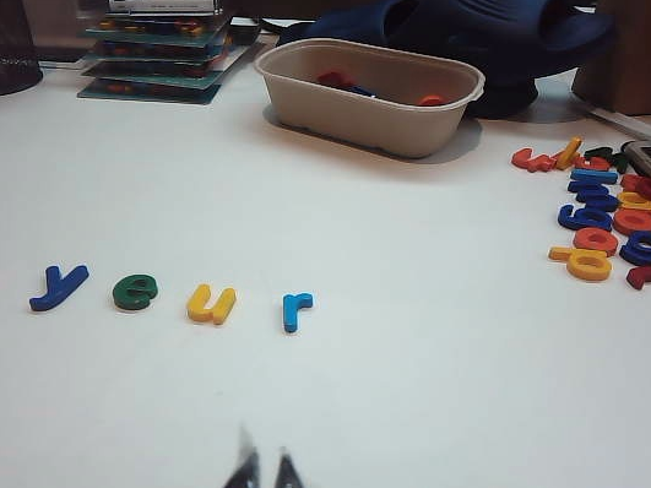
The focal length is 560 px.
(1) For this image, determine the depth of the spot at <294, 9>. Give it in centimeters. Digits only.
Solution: 68
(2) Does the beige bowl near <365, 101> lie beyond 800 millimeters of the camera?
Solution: No.
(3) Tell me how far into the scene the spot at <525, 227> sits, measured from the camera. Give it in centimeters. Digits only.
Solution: 37
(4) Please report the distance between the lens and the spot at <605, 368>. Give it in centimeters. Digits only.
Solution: 27
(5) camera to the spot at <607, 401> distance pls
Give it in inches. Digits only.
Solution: 10
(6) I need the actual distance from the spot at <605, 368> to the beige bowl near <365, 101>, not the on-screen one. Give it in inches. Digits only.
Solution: 10
